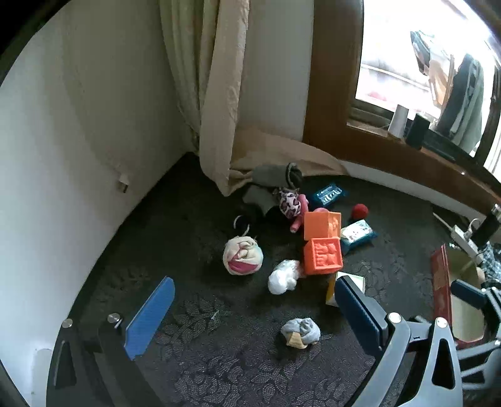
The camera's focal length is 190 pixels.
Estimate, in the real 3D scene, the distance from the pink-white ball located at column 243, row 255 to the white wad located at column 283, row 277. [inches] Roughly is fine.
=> 3 in
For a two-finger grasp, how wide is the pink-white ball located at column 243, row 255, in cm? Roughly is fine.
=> 7 cm
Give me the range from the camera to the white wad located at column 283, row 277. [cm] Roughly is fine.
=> 28 cm
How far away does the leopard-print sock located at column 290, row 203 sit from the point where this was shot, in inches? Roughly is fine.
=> 14 in
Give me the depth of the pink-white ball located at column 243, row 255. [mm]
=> 313 mm
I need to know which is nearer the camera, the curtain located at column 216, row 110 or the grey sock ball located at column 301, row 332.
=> The grey sock ball
